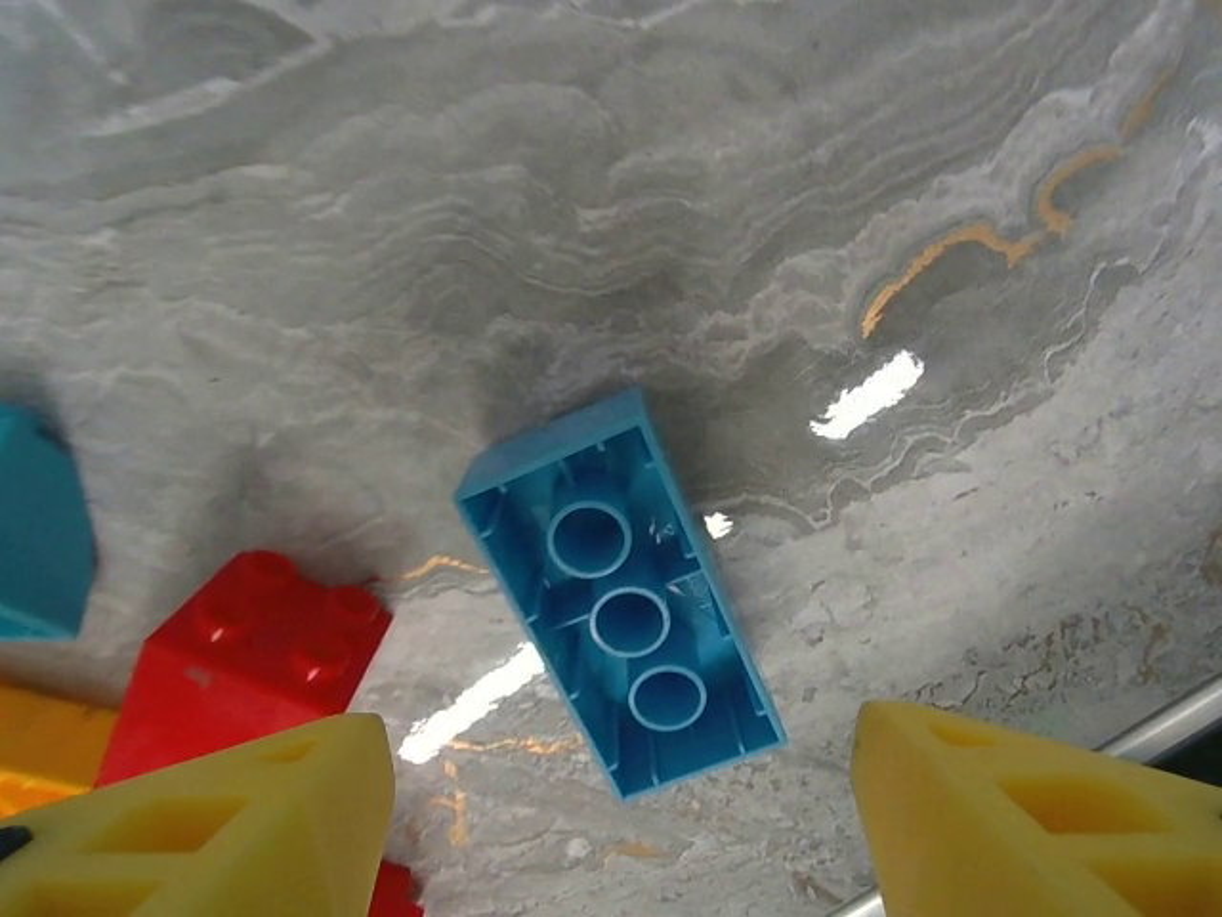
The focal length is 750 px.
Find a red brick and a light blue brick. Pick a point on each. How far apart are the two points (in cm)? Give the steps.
Red brick: pixel (251, 652), depth ≈ 12.0 cm
Light blue brick: pixel (615, 583), depth ≈ 12.0 cm
Difference in the image plane ≈ 6.0 cm
Depth difference = 12.0 − 12.0 = 0.0 cm
Total distance = √(difference in the image plane² + depth difference²) = √(6.0² + 0.0²) = 6.0 cm
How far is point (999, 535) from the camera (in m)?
0.140
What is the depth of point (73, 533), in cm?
13.4
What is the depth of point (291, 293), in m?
0.125
